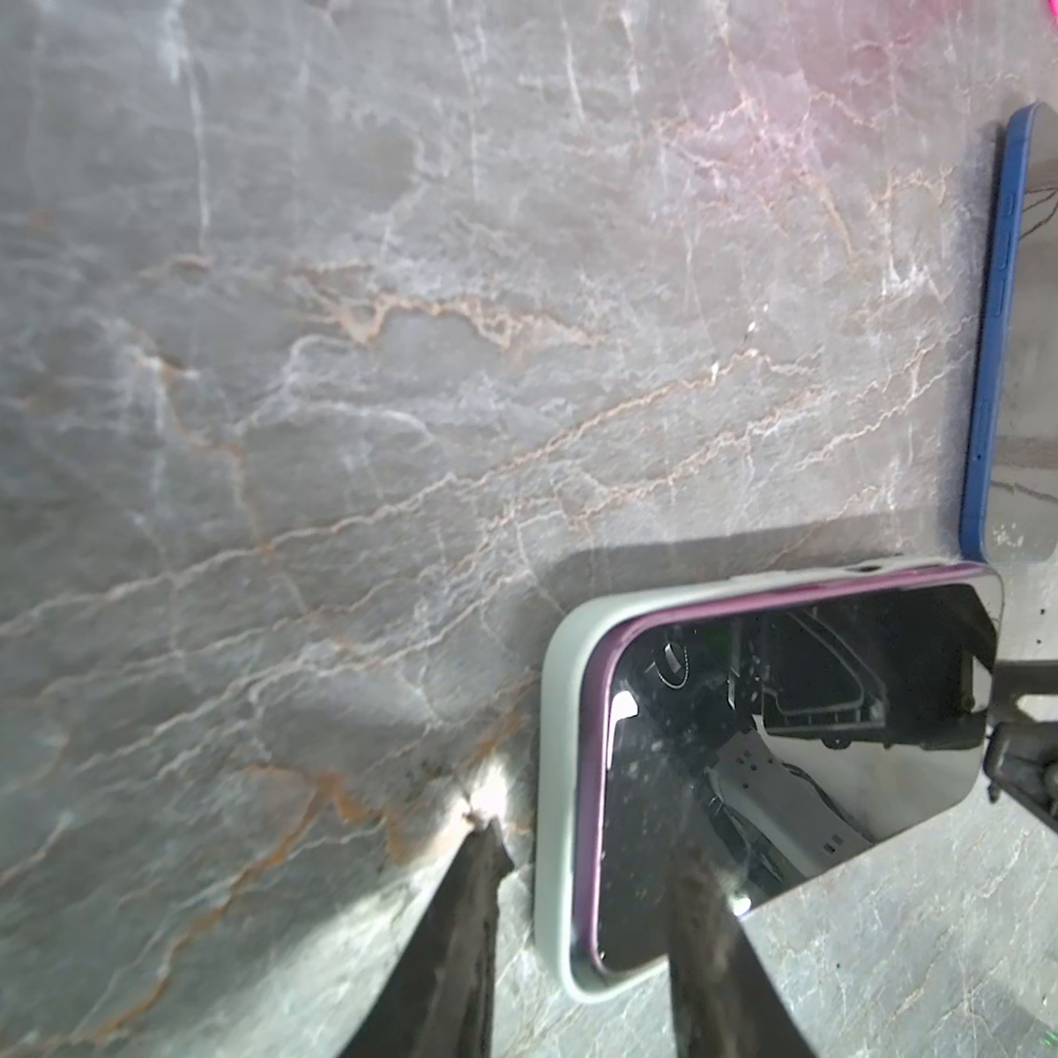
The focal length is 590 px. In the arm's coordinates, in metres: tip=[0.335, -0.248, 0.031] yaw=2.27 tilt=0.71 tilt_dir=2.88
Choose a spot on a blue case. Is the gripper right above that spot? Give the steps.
Blue case: at (1014, 170)
Spot straight below the gripper: (509, 800)
Gap right in the image ≈ 0.184 m
Gap up in the image ≈ 0.151 m
Image right, in the arm's axes = (cos(yaw), sin(yaw)) = (cos(2.27), sin(2.27)) = (-0.644, 0.765)
Image up, in the arm's axes = (-sin(yaw), cos(yaw)) = (-0.765, -0.644)
Move = gap right × image right + gap up × image up = 0.184 × (-0.644, 0.765) + 0.151 × (-0.765, -0.644) = (-0.234, 0.044) m
New position = tip + move = (0.335, -0.248) + (-0.234, 0.044) = (0.101, -0.204) m
Length of the move = √((-0.234)² + 0.044²) = 0.238 m
Lined up (within 0.02 m)? 0.238 ≥ 0.02, so no
